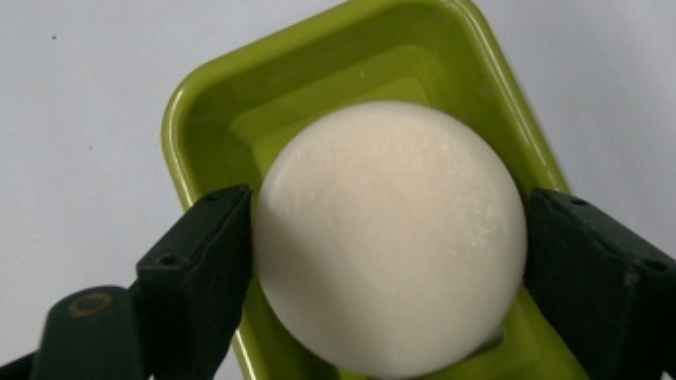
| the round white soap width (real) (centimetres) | 5.1 |
